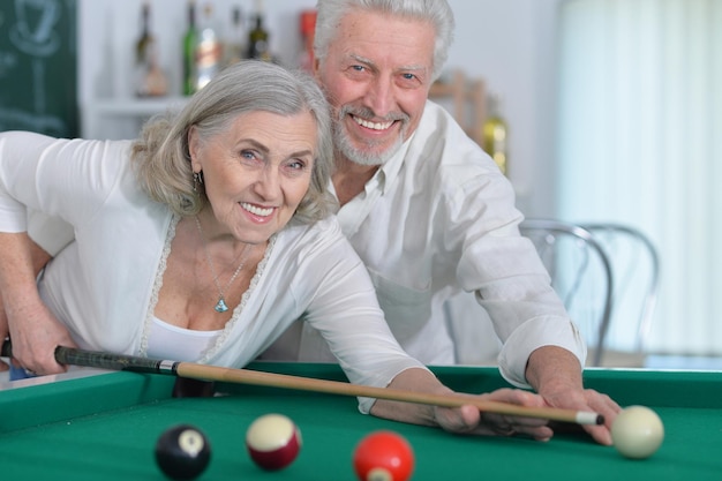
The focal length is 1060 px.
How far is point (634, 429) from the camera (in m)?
1.27
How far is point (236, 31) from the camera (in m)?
4.71
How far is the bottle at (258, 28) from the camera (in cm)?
466.4
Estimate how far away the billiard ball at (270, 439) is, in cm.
118.1
